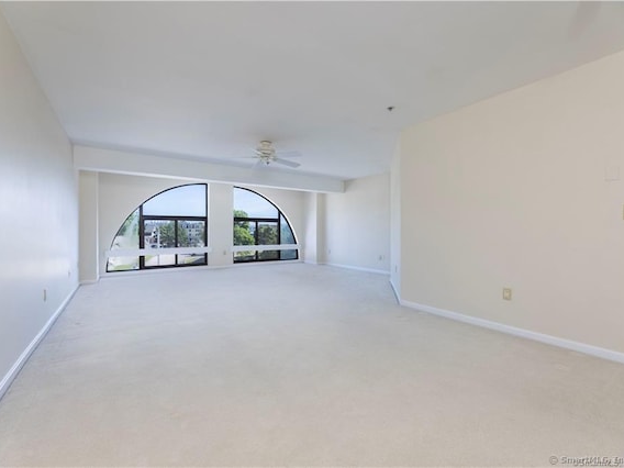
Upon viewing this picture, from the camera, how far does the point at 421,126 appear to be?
3993 millimetres

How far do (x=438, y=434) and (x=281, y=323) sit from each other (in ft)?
6.88

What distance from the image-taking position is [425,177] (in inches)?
156

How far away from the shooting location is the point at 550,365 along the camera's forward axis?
2.37 meters

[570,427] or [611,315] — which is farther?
[611,315]

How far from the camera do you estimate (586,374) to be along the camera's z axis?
2.23 m

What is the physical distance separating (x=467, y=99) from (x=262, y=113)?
91.8 inches

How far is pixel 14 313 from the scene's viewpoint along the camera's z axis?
7.32 feet

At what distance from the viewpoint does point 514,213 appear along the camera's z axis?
121 inches

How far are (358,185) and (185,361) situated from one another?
6628mm

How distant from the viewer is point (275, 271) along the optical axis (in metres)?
7.55

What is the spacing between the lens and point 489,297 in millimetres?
3273

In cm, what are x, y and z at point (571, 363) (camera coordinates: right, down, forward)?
(205, 102, 241)

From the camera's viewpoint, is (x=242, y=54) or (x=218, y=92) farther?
(x=218, y=92)

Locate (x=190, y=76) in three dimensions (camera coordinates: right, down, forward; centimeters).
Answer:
(-113, -147, 286)

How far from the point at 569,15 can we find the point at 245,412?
3231mm

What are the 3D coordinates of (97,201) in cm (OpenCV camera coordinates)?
(-423, -64, 606)

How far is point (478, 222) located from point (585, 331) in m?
1.32

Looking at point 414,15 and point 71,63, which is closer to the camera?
point 414,15

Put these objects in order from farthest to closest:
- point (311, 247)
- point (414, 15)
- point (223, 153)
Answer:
point (311, 247)
point (223, 153)
point (414, 15)

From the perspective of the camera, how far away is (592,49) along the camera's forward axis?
94.3 inches

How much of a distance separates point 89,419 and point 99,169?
195 inches

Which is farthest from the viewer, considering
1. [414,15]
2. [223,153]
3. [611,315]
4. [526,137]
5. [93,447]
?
[223,153]
